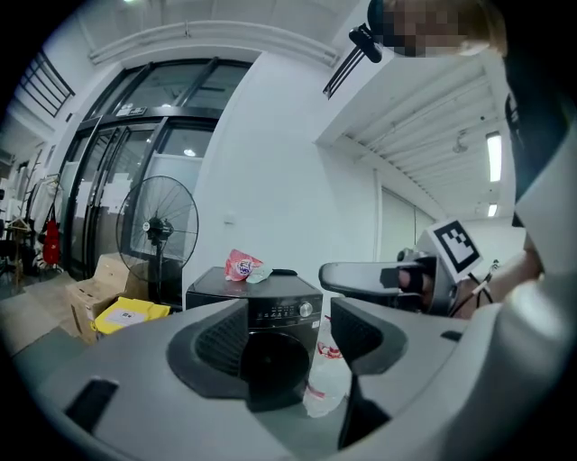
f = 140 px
So which is further, the point at (x=233, y=284) or the point at (x=261, y=121)? -> point at (x=261, y=121)
I'd like the distance from the camera to the point at (x=334, y=153). Answer in cm. Round it. Just the number. -> 167
Which is nearest the camera out of the point at (x=379, y=273) and the point at (x=287, y=306)? -> point at (x=379, y=273)
What distance is the point at (x=187, y=181) from the camera at? Answer in cm. Round it. Just the number. -> 139
Tell me the distance from the viewpoint to the point at (x=318, y=118). Answer in cm. Round it. Just the number. -> 152
If I drew a straight line from the point at (x=287, y=306) to the point at (x=261, y=121), how long would it be? Answer in cm. Round it. Just the number. -> 186
